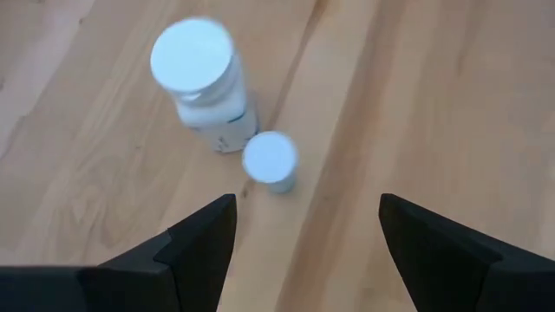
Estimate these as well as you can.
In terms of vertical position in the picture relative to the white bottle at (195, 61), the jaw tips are further down.
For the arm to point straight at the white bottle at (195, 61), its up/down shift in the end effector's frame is 5.4 centimeters up.
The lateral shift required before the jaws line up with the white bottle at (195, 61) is 4.8 centimeters left.
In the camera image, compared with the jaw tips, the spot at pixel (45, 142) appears higher.
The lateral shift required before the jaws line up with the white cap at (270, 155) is 1.4 centimeters left.
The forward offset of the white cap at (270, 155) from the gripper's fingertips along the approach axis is 3.3 centimeters.
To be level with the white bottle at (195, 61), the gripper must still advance 3.8 centimeters.
